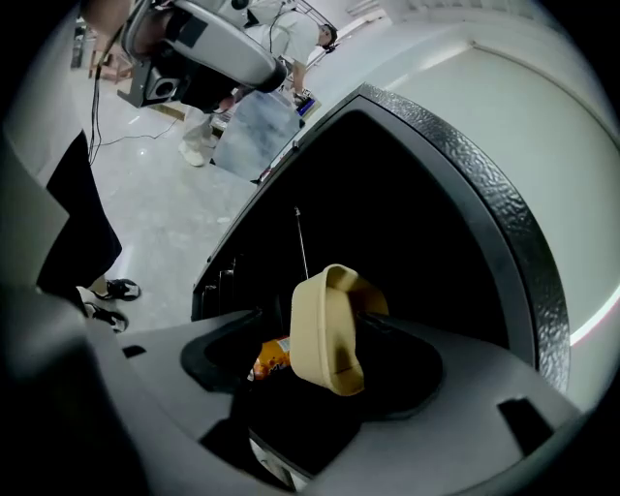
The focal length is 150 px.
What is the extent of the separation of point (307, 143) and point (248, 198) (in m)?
1.35

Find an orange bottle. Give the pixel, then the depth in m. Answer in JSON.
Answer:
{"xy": [271, 356], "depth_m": 0.223}

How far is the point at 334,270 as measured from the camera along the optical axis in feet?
0.47

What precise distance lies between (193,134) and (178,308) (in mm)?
1441

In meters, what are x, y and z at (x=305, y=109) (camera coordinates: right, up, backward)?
(-0.028, 1.172, -1.011)

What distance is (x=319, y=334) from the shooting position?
9.5 cm

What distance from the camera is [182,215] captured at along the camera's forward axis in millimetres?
811

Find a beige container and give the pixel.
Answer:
(327, 325)

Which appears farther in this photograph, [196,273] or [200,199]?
[200,199]

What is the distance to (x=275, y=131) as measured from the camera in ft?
3.34

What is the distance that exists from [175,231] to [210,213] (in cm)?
29.8

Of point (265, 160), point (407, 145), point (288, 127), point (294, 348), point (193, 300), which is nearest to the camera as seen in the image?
point (407, 145)

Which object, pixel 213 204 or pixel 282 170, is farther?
pixel 213 204

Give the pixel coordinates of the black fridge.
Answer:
(408, 193)

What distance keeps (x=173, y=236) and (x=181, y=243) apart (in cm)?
6.8

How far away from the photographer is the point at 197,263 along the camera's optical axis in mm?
783

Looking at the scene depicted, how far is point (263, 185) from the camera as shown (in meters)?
0.20

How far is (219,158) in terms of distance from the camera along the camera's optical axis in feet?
3.67

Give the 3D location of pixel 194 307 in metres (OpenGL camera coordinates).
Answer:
(-0.618, -0.345, -0.630)

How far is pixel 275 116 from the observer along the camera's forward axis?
36.03 inches
